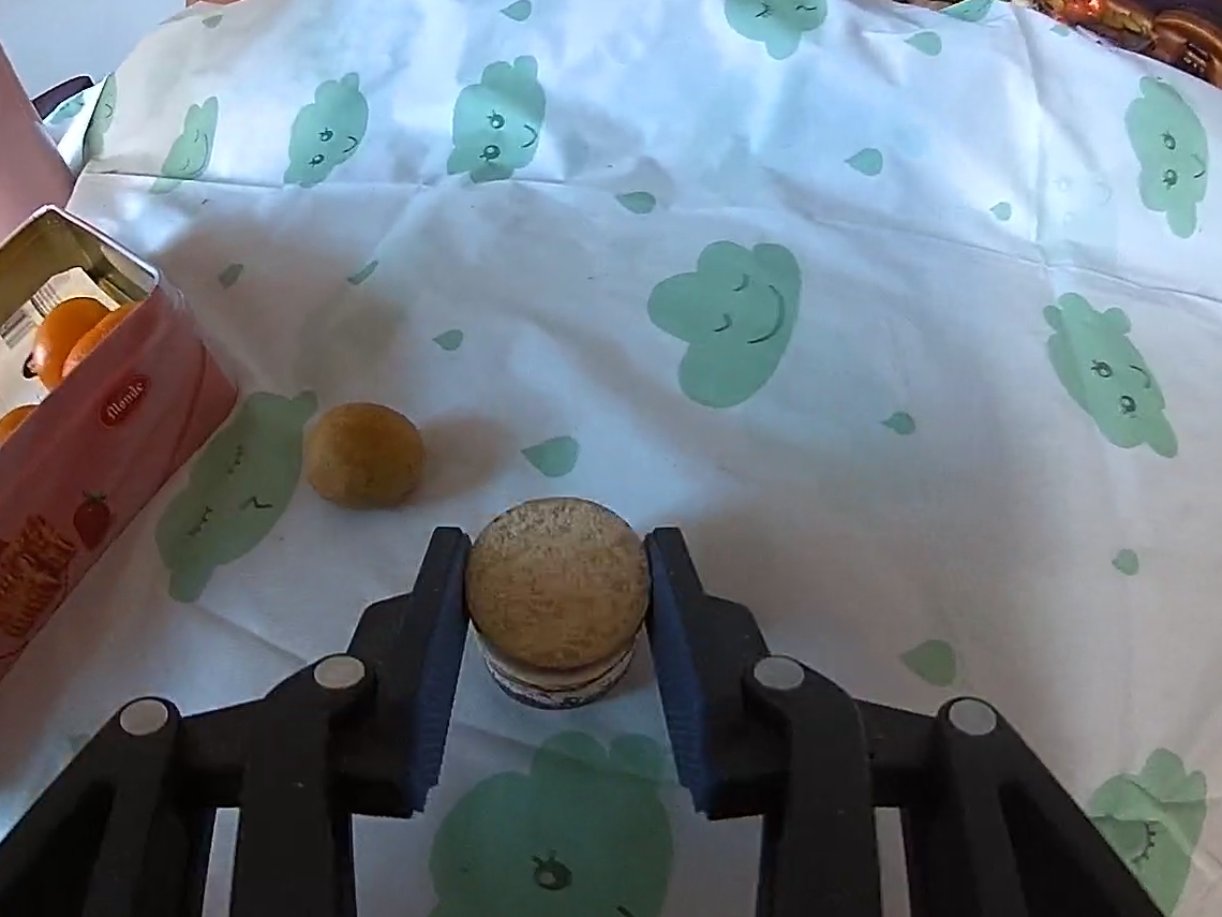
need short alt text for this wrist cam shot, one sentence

A black gripper holds a round brown-topped object over a white tablecloth with green smiling clouds.

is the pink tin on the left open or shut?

open, no lid on

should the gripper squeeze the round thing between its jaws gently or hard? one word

Gently

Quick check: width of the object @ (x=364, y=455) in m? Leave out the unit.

0.03

